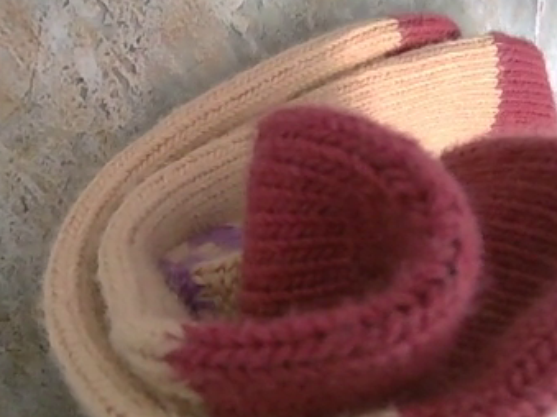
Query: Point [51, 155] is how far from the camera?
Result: From the lens, point [51, 155] is about 8.1 cm away.
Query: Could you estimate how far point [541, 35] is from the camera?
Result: From the lens, point [541, 35] is about 19.3 cm away.
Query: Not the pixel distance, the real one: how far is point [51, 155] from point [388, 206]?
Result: The Euclidean distance from point [51, 155] to point [388, 206] measures 4.4 cm.
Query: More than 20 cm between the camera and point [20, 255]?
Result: no
